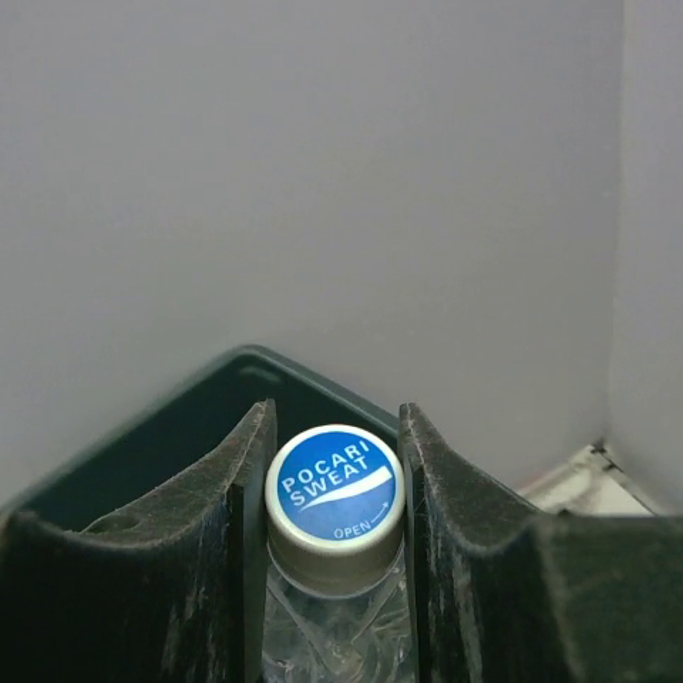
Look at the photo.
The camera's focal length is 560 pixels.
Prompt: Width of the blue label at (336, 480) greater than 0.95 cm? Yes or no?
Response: yes

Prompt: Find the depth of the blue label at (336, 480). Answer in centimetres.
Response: 11.2

